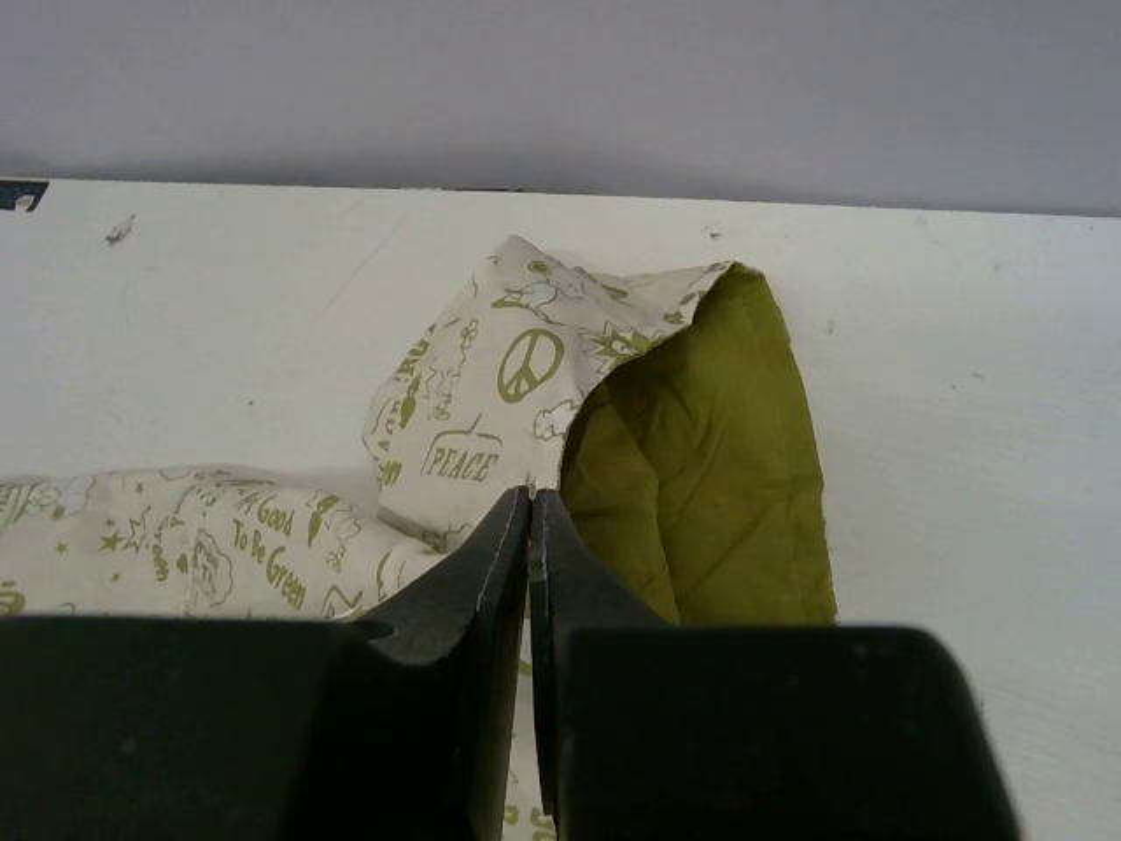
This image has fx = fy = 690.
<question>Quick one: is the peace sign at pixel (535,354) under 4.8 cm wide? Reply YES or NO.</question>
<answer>YES</answer>
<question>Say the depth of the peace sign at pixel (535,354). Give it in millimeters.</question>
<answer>239 mm</answer>
